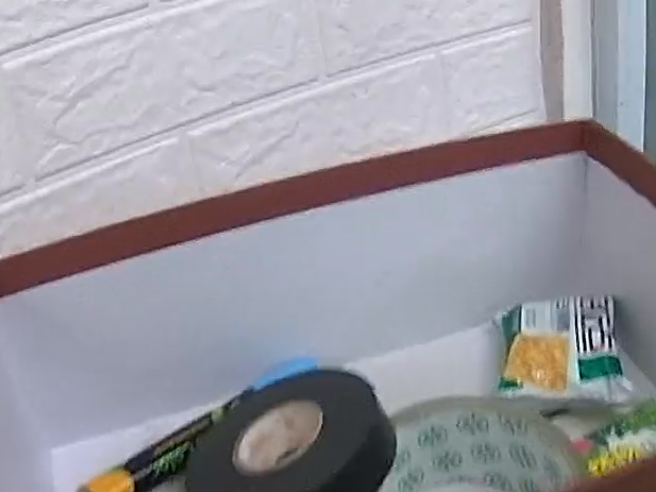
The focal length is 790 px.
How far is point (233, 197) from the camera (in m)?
0.32
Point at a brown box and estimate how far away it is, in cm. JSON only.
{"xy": [385, 266], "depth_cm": 36.4}
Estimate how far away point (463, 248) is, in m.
0.37
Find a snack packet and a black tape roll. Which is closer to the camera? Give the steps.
Snack packet: at (562, 352), depth ≈ 34.9 cm
Black tape roll: at (303, 453), depth ≈ 27.4 cm
Depths: 27.4 < 34.9
Closer to the camera: black tape roll
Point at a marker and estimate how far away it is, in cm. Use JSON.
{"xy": [161, 462], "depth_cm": 30.1}
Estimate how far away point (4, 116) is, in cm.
38.5
